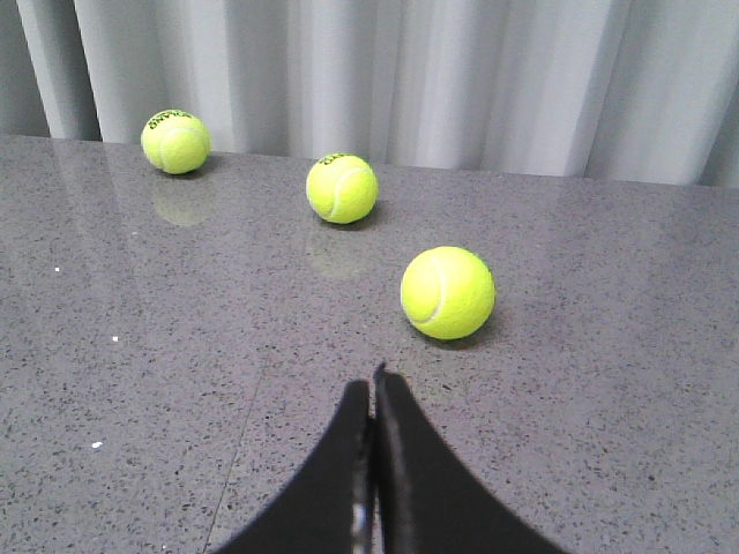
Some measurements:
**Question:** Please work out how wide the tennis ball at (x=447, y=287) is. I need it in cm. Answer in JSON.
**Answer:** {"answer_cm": 6.5}

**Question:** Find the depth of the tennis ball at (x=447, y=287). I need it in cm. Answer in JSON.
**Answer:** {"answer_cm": 37.8}

